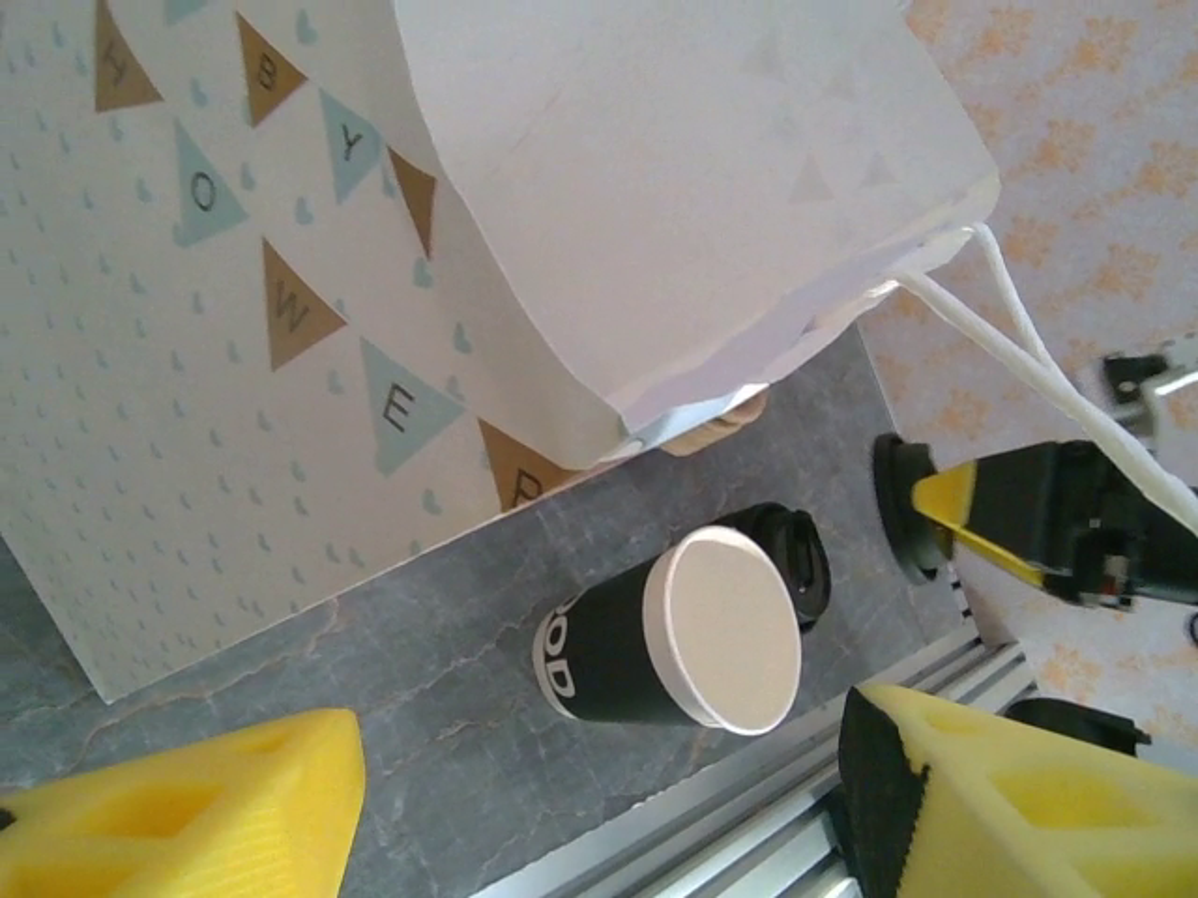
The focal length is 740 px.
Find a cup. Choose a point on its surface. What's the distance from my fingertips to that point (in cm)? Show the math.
Where the fingertips would meet: at (599, 723), depth ≈ 9.4 cm
Cup: at (687, 637), depth ≈ 29.7 cm
Forward = object depth - fingertip depth = 29.7 - 9.4 = 20.3 cm
Right of the fingertips ≈ 3.8 cm
Down from the fingertips ≈ 4.0 cm
Straight-line distance = √(forward² + right² + down²) = √(20.3² + 3.8² + 4.0²) = 21.0 cm
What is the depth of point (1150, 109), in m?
0.672
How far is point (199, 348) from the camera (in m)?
0.114
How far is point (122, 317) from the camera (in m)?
0.126
